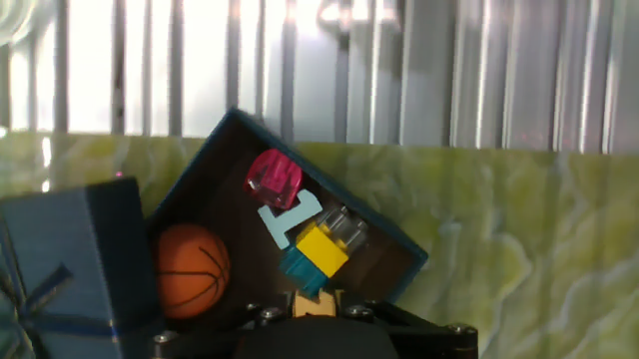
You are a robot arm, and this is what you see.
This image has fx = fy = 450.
Along the viewing direction, how far away is the yellow block at pixel 316,244? Report lengths in metres. It's roughly 0.295 meters from the lens.
I'd like to know the distance between the orange basketball at pixel 192,262 and the yellow block at pixel 316,244. Report lengths in metres. Close to 0.078 meters.
The yellow block at pixel 316,244 width? Report lengths in metres. Best guess: 0.018 meters.
Need to know how long the yellow block at pixel 316,244 is before moving on. Report lengths in metres. close to 0.030 meters
